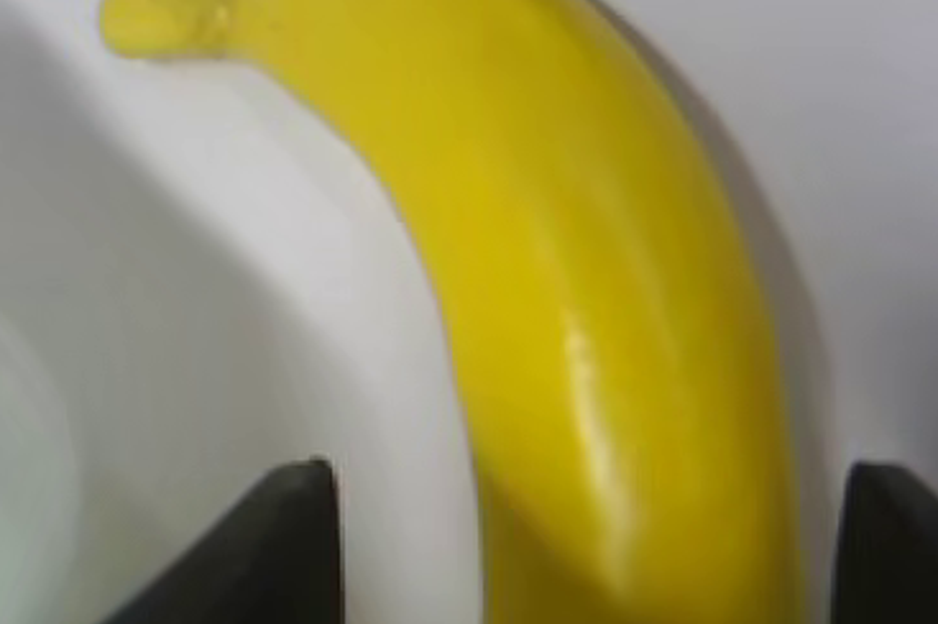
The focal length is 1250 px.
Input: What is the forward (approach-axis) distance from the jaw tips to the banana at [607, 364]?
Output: approximately 0.9 cm
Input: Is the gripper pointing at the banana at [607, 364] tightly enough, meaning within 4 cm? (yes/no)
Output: yes
